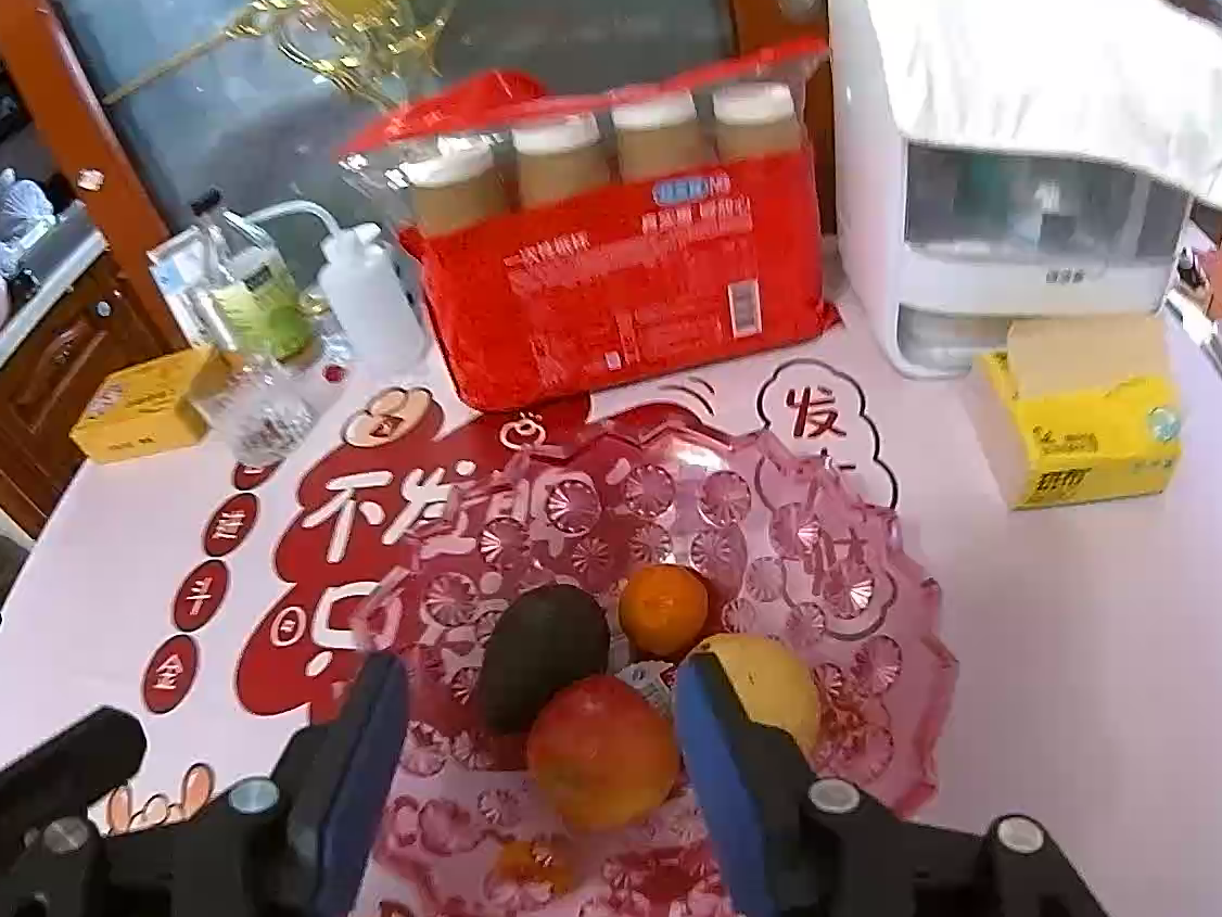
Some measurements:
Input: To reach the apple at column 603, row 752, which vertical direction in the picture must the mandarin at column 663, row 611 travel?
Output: down
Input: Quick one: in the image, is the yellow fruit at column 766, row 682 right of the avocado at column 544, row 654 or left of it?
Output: right
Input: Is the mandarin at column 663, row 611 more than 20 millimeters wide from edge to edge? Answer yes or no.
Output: yes
